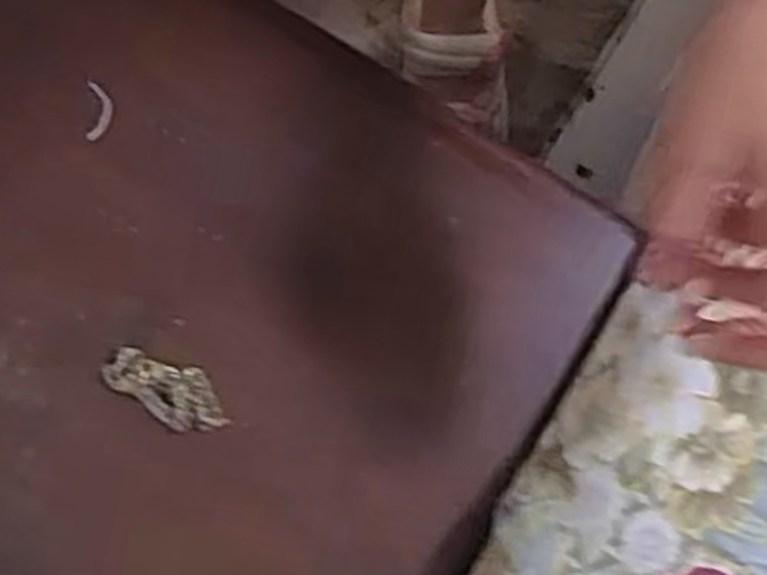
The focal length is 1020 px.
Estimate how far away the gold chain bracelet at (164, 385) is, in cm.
49.2
